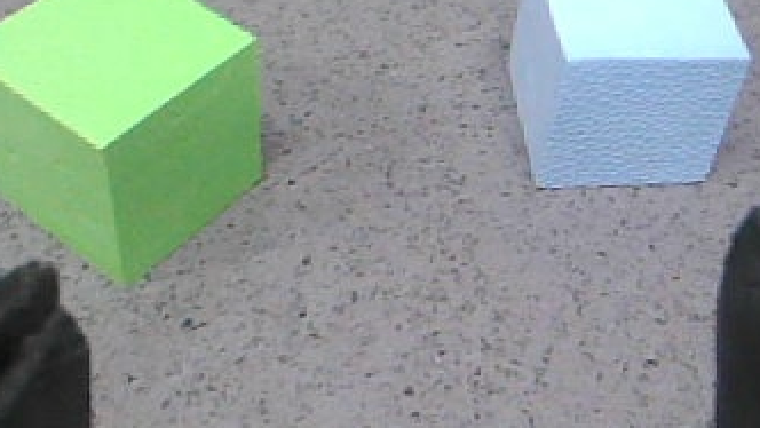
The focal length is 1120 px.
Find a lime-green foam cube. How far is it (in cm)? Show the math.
Position in the image: (113, 94)
Opposite edges: (34, 3), (211, 219)
Size in pixels = sqrt((211 - 34)**2 + (219 - 3)**2) = 279 px
Real size ~ 8.4 cm
Depth = focal length * real size / size in pixels = 1120 * 8.4 / 279 = 33.7 cm
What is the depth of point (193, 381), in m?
0.317
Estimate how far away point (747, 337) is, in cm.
10.6
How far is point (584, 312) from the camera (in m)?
0.345
